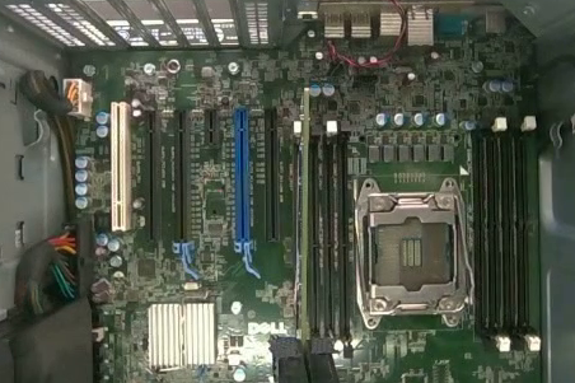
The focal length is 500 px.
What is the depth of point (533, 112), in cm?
35.1
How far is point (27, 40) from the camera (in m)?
0.29
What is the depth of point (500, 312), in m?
0.34
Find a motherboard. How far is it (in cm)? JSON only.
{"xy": [291, 192], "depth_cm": 34.8}
